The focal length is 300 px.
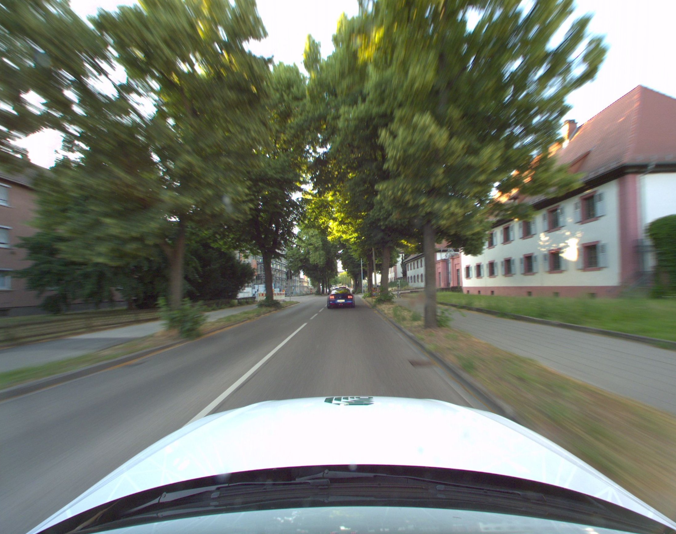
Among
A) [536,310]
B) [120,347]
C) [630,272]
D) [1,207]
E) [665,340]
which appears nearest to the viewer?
[665,340]

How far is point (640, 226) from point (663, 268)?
9.40 ft

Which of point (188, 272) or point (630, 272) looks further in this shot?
point (188, 272)

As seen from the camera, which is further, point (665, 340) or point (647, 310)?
point (647, 310)

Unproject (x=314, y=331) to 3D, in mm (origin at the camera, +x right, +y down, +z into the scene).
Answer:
(-815, 2248, 10356)

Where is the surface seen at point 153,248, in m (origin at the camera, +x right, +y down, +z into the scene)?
(-5.32, -0.52, 8.74)

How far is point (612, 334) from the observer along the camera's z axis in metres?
6.50

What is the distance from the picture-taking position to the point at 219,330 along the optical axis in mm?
11993

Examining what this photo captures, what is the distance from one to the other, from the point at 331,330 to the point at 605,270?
674 inches

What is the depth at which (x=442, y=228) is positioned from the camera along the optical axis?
8428 mm

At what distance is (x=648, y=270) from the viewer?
15225 mm

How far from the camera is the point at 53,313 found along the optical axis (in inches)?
778

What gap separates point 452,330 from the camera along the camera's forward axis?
8.58 m

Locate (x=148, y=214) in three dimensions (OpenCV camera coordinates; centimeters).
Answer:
(-598, -163, 966)

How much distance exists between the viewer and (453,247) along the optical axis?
64.4ft

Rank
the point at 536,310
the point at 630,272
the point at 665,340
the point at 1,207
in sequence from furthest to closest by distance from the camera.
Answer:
the point at 1,207 → the point at 630,272 → the point at 536,310 → the point at 665,340

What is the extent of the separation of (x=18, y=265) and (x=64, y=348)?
18.7m

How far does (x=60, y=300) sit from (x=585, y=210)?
34.0 meters

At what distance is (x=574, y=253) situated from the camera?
63.1 feet

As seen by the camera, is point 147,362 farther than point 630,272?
No

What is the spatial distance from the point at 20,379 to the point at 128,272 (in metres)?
15.0

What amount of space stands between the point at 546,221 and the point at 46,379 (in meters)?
27.1

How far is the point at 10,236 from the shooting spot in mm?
20611
